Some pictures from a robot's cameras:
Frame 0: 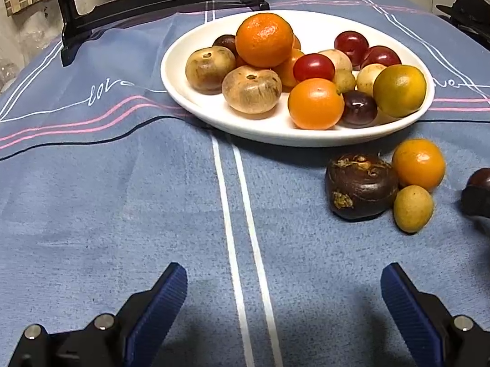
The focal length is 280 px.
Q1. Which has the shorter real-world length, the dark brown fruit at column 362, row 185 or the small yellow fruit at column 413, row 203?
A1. small yellow fruit

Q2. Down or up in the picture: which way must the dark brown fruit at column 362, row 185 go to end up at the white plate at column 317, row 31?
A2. up

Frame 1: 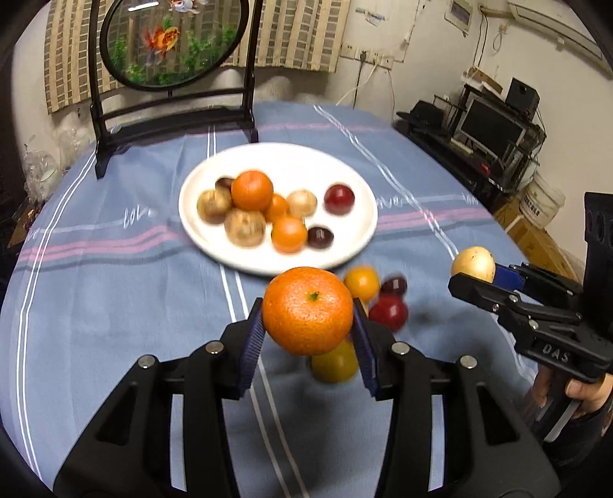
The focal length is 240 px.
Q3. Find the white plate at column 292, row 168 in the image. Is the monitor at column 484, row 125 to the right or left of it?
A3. right

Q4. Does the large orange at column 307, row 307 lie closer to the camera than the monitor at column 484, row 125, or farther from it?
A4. closer

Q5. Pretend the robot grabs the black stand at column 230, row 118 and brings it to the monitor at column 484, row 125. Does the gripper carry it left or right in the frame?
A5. right

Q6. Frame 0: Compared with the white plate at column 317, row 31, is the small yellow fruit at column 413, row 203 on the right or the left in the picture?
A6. right

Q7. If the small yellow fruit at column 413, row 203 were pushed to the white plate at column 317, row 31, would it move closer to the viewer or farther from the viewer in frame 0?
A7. farther

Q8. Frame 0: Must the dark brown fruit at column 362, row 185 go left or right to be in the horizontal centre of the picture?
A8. left

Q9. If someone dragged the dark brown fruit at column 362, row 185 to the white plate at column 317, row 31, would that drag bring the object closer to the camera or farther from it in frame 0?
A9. farther

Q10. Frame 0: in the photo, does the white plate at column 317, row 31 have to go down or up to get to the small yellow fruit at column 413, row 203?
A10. down

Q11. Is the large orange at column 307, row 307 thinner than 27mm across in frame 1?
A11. No

